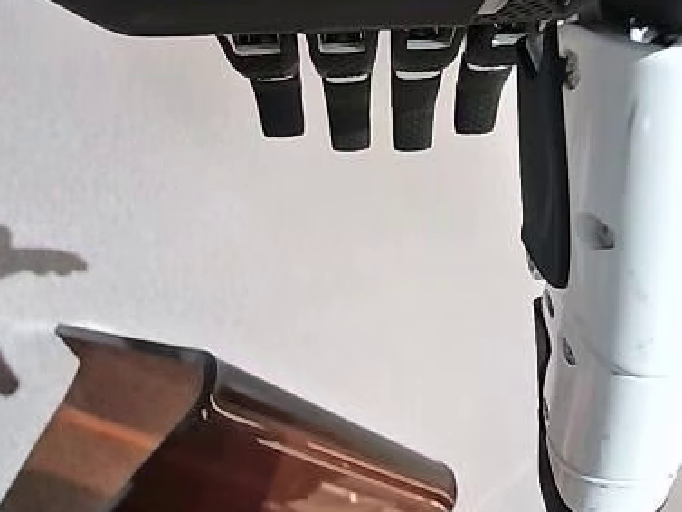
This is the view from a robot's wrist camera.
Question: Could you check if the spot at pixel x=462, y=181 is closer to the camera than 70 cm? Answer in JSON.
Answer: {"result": false}

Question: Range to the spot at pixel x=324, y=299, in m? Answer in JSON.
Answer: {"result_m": 0.879}

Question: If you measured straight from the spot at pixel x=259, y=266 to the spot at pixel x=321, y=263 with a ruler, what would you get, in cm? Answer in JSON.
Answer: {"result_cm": 11.1}

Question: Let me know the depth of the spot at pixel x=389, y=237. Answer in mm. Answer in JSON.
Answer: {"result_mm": 1015}

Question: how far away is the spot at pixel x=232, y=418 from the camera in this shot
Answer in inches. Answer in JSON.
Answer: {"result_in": 14.5}

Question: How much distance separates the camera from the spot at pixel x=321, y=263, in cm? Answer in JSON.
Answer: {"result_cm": 89.4}

